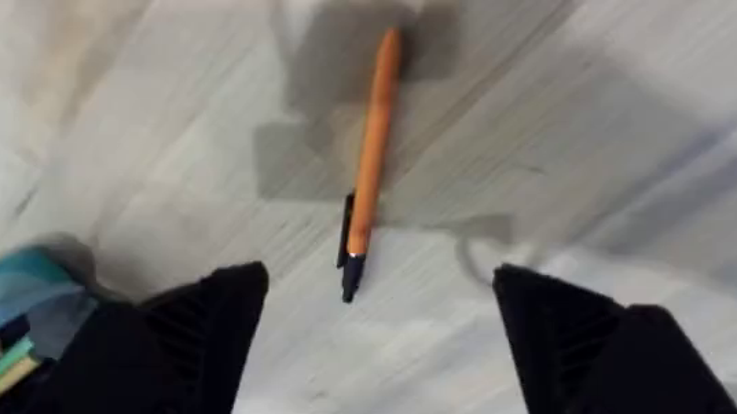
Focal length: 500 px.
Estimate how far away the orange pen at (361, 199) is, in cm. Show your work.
Real size: about 14.4 cm
Opposite edges: (344, 300), (391, 29)
Apparent size = sqrt((391 - 344)^2 + (300 - 29)^2) = 275 px
Depth = focal length * real size / apparent size = 500 * 14.4 / 275 = 26.2 cm
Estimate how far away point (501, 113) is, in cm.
23.4
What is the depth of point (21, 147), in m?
0.272
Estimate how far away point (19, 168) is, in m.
0.278
